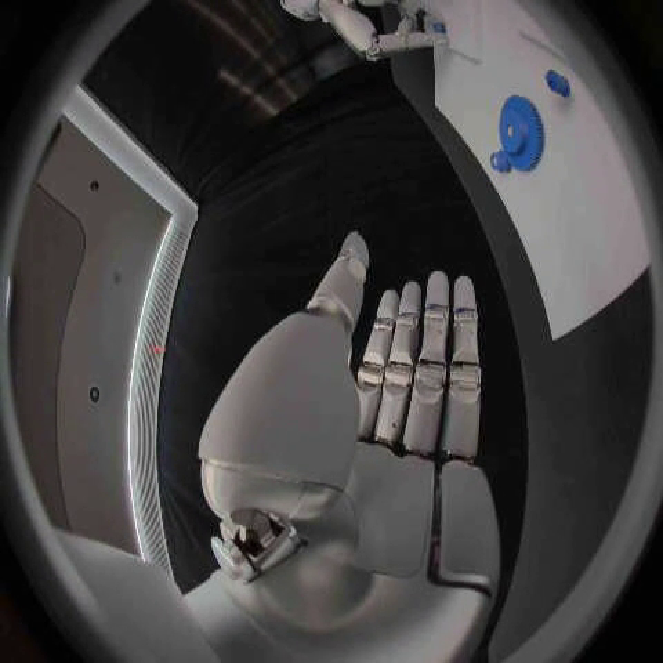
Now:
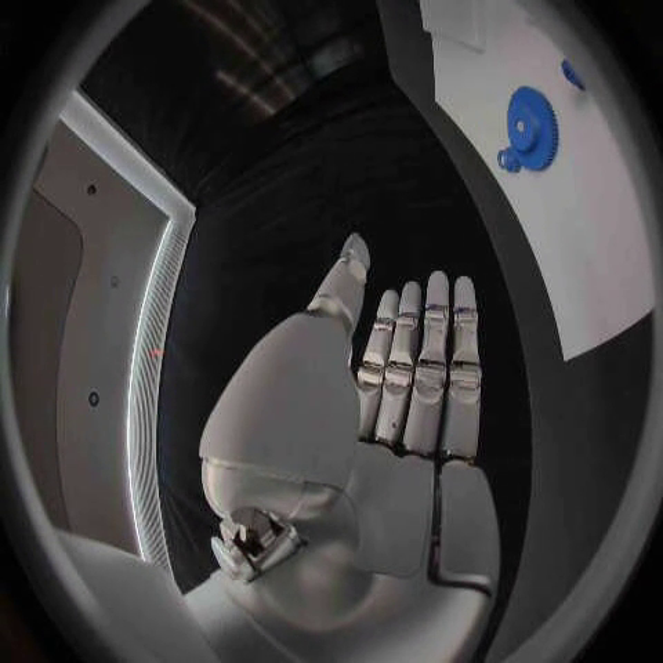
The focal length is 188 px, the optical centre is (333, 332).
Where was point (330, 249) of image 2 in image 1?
[331, 248]
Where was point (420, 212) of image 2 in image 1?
[420, 212]
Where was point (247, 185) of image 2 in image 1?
[249, 185]
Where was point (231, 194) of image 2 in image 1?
[233, 193]
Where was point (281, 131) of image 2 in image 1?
[283, 132]
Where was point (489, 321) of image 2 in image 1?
[488, 321]
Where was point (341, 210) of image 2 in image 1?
[342, 210]
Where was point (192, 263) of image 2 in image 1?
[194, 261]
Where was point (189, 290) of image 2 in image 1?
[191, 288]
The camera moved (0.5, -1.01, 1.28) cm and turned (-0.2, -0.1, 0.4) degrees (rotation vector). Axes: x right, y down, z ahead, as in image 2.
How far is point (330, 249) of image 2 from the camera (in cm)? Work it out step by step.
Match in image 1: (331, 248)
Lens distortion: too large to triangulate
Depth ≈ 77.6 cm
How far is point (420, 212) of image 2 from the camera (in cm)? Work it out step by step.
Match in image 1: (420, 212)
Lens distortion: too large to triangulate
Depth ≈ 67.0 cm
